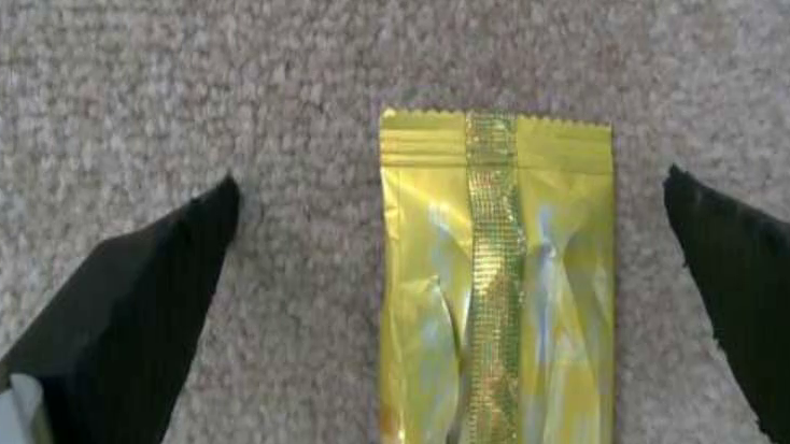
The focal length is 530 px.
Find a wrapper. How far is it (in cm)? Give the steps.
Pixel: (498, 308)
Edge pixels: (381, 323), (612, 323)
Apparent size = 612 - 381 = 231 px
Real size ≈ 5.8 cm
Distance = focal length * real size / apparent size = 530 * 5.8 / 231 = 13.3 cm
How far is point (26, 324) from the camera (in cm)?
12.4
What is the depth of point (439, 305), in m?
0.12
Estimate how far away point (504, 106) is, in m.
0.13
